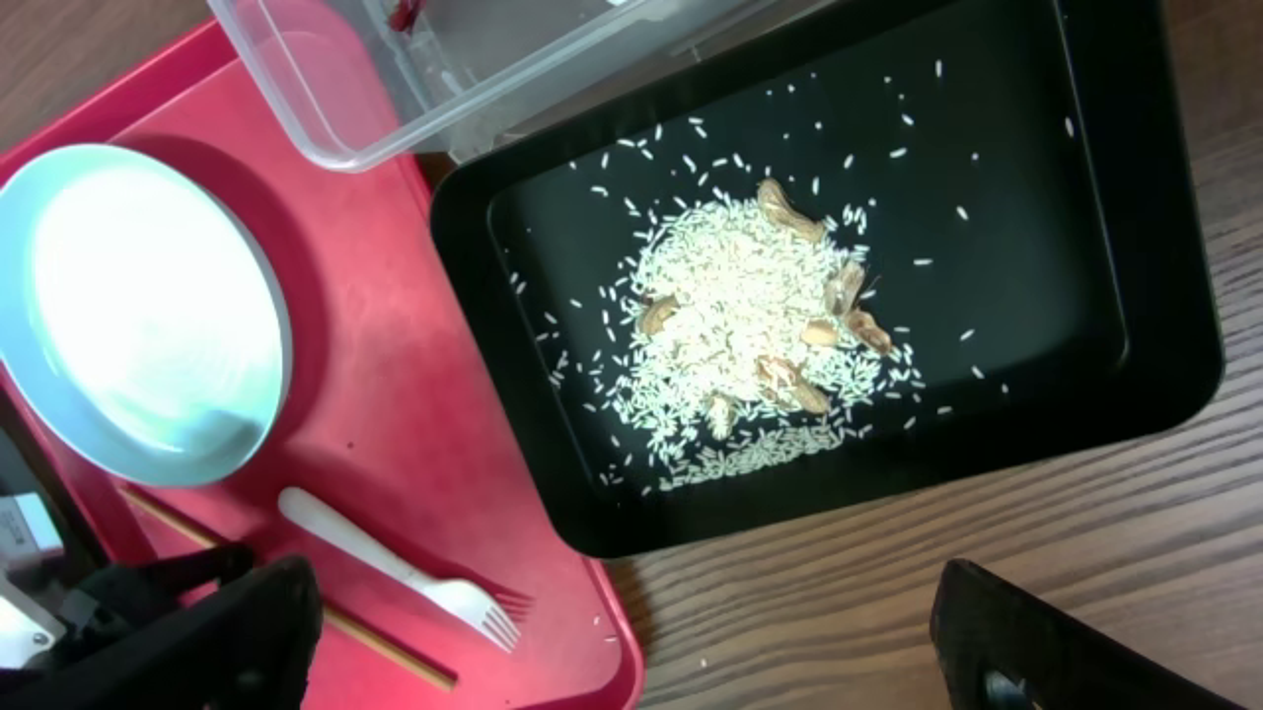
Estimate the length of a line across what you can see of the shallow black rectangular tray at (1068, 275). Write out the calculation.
True size ≈ 27.3 cm
Opposite edges: (479, 342), (1187, 172)
Apparent size = √((1187 − 479)² + (342 − 172)²) = 728 px
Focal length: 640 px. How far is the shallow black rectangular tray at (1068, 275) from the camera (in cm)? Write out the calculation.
Depth = focal length × true size ÷ apparent size = 640 × 27.3 ÷ 728 = 24.0 cm
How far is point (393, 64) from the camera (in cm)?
28.1
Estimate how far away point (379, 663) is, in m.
0.387
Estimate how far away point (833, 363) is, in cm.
28.7
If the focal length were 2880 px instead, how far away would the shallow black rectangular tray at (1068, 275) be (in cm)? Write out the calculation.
Depth = focal length × true size ÷ apparent size = 2880 × 27.3 ÷ 728 = 108.0 cm
